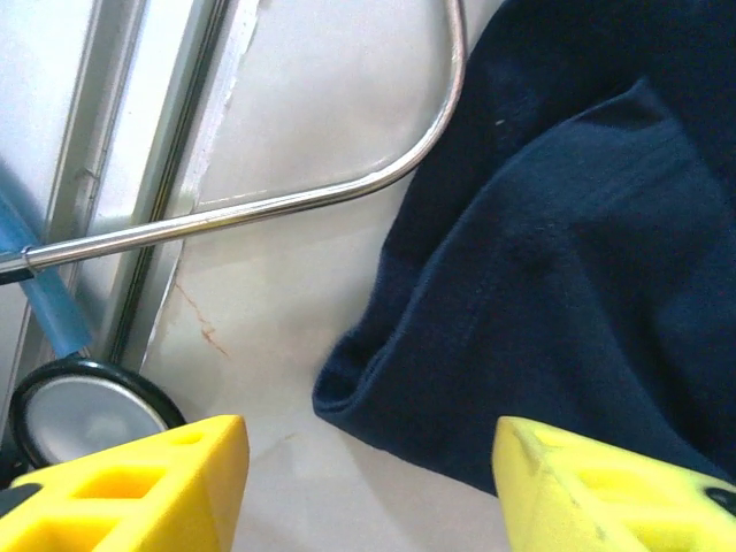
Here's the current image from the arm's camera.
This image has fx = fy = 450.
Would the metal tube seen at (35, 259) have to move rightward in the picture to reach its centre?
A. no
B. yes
B. yes
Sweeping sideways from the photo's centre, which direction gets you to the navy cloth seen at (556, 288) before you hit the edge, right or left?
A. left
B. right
B. right
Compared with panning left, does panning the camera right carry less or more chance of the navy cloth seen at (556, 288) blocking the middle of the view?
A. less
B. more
B. more
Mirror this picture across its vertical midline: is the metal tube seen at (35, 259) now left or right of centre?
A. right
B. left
A. right
